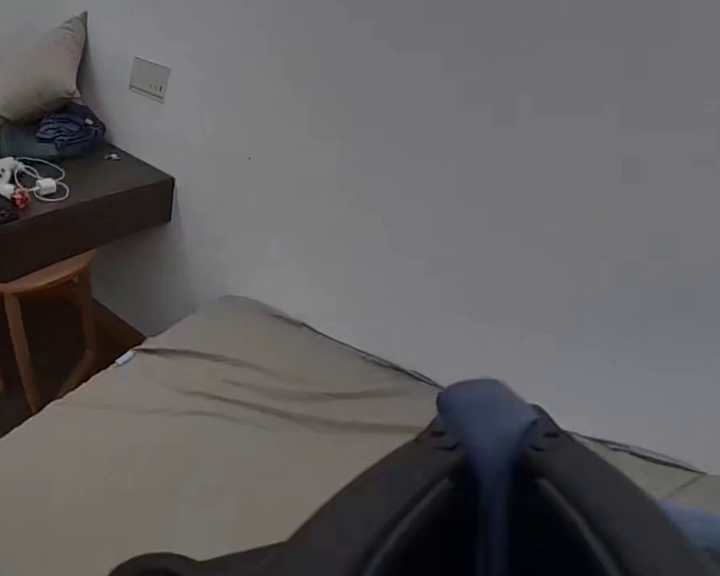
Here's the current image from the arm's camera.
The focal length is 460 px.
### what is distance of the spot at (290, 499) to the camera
79.2 cm.

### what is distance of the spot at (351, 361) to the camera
117.3 cm.

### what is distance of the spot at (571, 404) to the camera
105.2 cm.

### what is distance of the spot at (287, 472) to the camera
84.5 cm.

